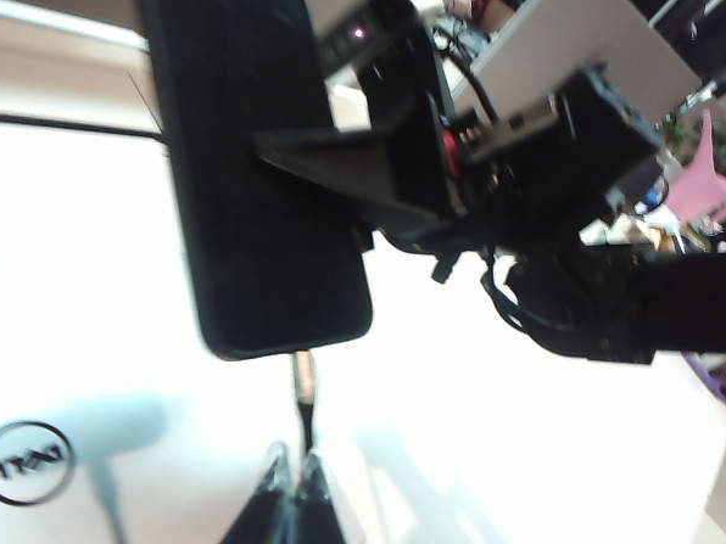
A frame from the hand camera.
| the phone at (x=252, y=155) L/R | left |
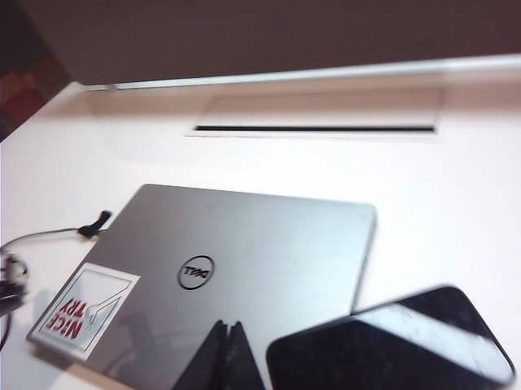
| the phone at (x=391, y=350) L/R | right |
